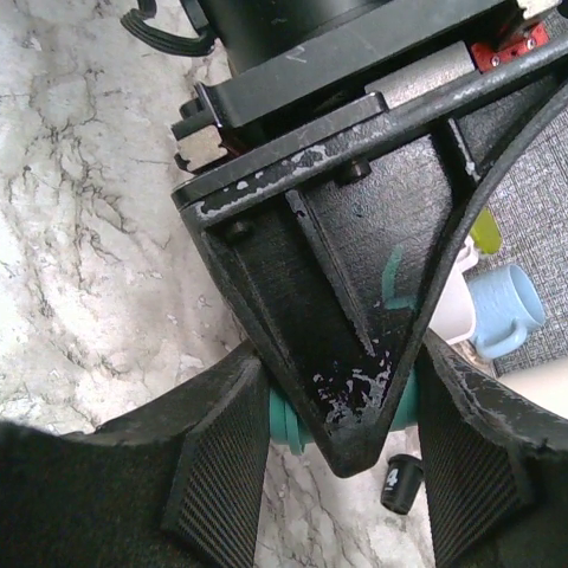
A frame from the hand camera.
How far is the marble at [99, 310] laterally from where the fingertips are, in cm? 15.5 centimeters left
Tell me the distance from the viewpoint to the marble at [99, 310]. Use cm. ~29.2 centimeters
